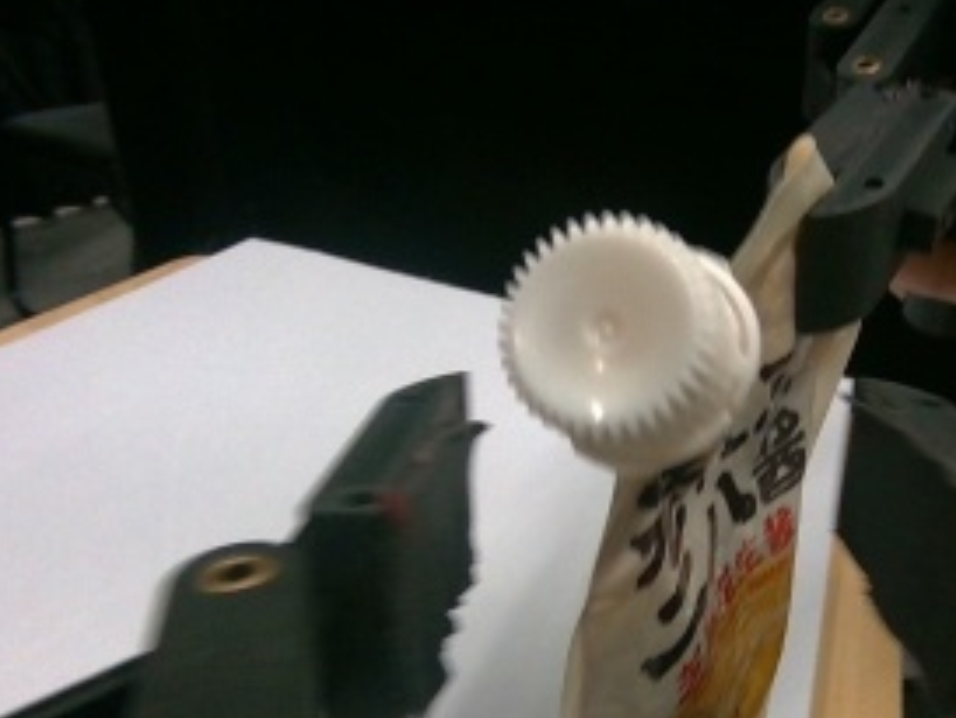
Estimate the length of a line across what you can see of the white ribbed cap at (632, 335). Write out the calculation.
Real span ≈ 3.0 cm
Opposite edges: (569, 441), (686, 245)
Span in the image = √((686 − 569)² + (441 − 245)²) = 228 px
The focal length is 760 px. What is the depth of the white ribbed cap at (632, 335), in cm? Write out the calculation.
Depth = focal length × real span ÷ span in the image = 760 × 3.0 ÷ 228 = 10.0 cm
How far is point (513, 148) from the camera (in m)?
1.225
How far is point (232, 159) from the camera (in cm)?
141.4
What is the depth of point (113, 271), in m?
2.008
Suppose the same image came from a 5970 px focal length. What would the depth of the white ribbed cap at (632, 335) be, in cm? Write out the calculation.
Depth = focal length × real span ÷ span in the image = 5970 × 3.0 ÷ 228 = 78.6 cm
